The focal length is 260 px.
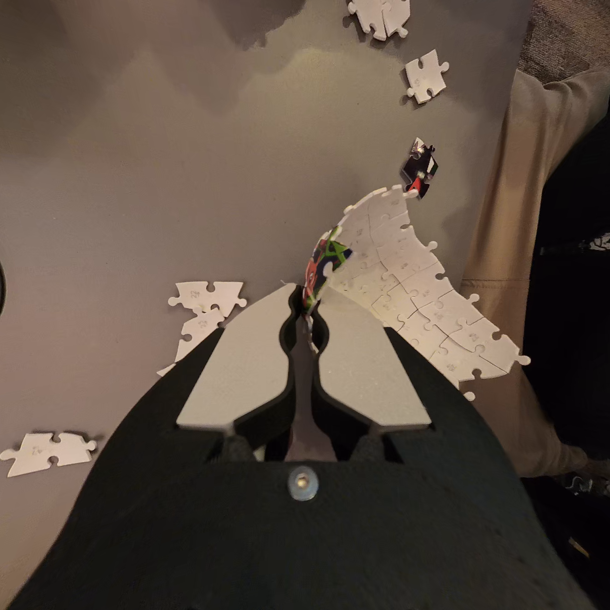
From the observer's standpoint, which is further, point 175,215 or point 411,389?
point 175,215

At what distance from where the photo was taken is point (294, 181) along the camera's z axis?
17.4 cm

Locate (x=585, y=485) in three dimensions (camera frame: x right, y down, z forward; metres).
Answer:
(0.336, 0.217, 0.307)

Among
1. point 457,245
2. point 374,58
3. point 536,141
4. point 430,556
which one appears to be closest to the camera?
point 430,556

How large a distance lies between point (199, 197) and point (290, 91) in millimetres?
91

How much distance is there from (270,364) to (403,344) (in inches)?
1.76

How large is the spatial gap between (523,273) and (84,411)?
0.366 m

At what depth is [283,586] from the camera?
0.124 feet

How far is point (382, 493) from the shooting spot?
0.047 metres

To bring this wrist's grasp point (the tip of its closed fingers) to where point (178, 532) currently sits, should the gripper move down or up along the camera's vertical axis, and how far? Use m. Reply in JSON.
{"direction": "down", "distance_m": 0.048}

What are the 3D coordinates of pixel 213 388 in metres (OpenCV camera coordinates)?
(-0.026, 0.023, 0.072)

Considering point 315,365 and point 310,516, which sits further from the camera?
point 315,365

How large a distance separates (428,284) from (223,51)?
19.3cm

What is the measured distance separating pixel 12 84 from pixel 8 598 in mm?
300

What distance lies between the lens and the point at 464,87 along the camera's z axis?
0.649ft

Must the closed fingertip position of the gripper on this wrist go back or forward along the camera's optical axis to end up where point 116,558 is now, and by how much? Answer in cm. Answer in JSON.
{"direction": "back", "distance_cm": 10.2}

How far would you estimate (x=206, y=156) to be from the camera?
15.8 cm

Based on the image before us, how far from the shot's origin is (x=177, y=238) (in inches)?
6.28

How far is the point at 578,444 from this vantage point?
243 mm

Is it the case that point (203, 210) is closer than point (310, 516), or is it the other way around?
point (310, 516)

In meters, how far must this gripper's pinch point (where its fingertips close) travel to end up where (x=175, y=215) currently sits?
0.093

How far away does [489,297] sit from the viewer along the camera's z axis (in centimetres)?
24.7

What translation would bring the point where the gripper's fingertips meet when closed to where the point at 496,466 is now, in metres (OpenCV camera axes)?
(0.041, 0.045, -0.088)

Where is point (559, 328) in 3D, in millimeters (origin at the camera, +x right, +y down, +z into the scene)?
(224, 21, 226)

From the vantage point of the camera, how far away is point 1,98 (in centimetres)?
13.0

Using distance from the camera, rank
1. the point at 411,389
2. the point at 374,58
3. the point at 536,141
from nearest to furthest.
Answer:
1. the point at 411,389
2. the point at 374,58
3. the point at 536,141

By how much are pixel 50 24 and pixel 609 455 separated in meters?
0.484
